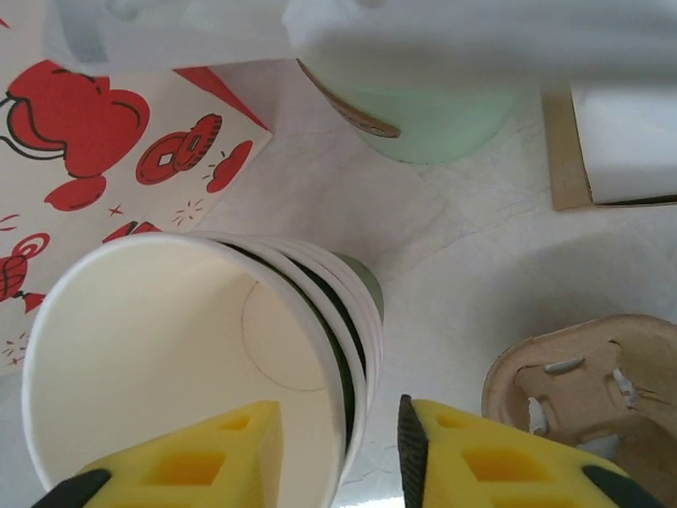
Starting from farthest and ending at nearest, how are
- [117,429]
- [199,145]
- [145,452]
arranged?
1. [199,145]
2. [117,429]
3. [145,452]

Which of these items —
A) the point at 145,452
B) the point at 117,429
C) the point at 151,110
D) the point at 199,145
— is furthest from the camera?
the point at 199,145

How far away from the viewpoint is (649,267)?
0.768 ft

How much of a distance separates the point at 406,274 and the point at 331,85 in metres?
0.142

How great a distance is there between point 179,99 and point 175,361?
0.110 m

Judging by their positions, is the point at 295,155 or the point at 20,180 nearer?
the point at 20,180

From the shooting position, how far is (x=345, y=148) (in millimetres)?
269

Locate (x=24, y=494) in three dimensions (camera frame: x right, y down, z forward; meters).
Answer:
(-0.250, 0.191, 0.339)

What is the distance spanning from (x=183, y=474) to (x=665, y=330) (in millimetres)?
214

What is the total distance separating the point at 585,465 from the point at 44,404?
129 millimetres

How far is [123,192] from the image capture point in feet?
0.684

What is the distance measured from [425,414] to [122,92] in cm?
15.3

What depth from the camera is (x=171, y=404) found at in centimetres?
15.4

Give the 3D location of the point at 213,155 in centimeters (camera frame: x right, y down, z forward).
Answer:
(-7.0, -5.5, 24.2)

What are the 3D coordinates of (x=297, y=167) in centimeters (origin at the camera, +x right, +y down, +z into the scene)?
(-2.6, -5.5, 27.6)

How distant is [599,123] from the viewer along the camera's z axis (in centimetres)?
20.1

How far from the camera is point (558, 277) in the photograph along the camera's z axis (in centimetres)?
24.5

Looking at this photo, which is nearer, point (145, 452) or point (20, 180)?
point (145, 452)

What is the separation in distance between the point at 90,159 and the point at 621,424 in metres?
0.297

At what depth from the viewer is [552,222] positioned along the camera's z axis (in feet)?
0.801

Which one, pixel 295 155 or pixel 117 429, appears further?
pixel 295 155

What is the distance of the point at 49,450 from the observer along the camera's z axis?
11.6cm

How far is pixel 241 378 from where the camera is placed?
190 mm
